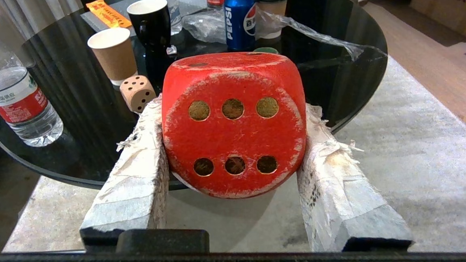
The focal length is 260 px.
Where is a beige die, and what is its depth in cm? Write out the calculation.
Location: (137, 92)
Edge pixels: (125, 100), (152, 86)
Apparent span = √((152 − 125)² + (100 − 86)²) = 30 px
True span ≈ 5.2 cm
Distance = focal length × true span / apparent span = 260 × 5.2 / 30 = 45.1 cm
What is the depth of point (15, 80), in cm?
36.4
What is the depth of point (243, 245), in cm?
70.2
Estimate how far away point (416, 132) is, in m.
0.902
